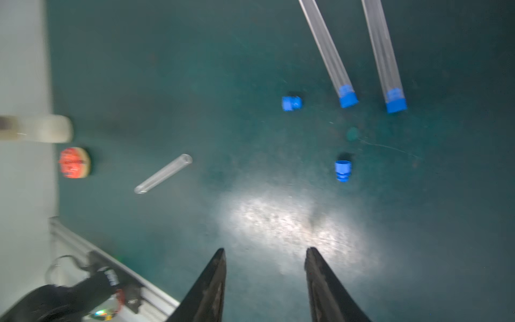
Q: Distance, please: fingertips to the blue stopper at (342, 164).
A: 138 millimetres
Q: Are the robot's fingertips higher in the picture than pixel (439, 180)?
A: no
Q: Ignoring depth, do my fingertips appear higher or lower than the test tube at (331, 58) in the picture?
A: lower
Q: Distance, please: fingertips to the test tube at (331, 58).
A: 203 millimetres
